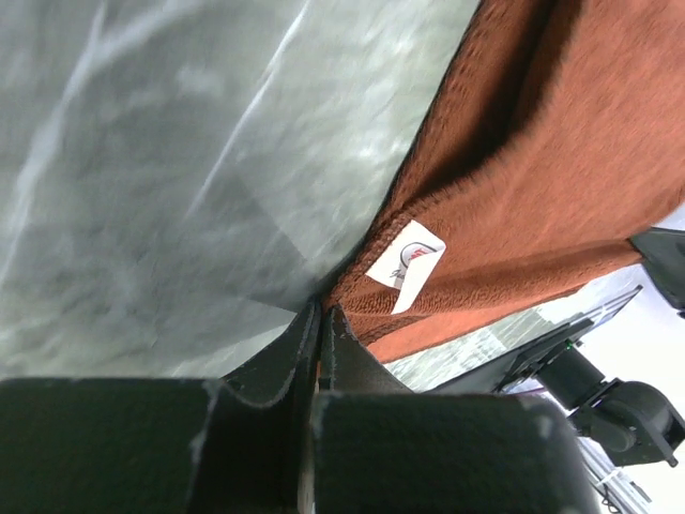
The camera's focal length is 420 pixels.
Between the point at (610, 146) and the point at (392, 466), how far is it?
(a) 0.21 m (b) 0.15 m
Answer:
a
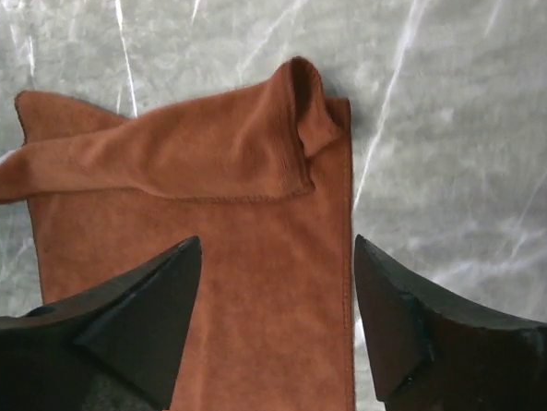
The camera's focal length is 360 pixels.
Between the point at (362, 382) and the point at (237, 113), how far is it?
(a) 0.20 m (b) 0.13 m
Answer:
a
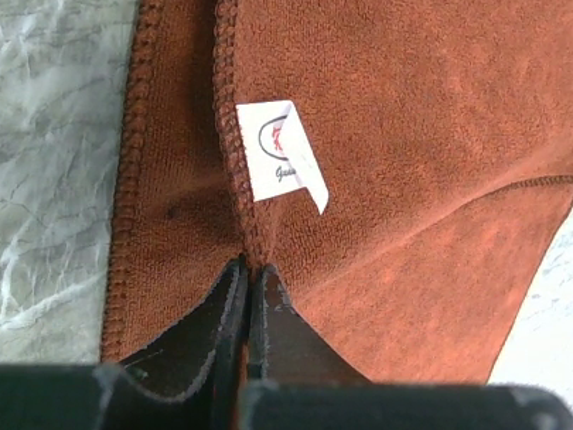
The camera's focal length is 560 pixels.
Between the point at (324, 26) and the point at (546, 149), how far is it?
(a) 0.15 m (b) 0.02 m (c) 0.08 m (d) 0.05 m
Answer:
a
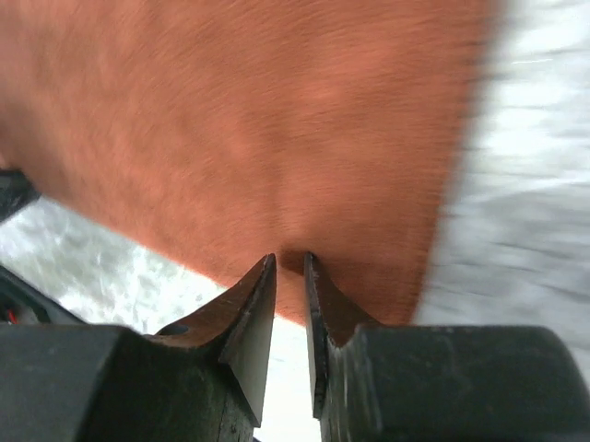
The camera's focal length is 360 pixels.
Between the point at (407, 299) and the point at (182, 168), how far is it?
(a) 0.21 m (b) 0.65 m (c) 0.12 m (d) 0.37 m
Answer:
c
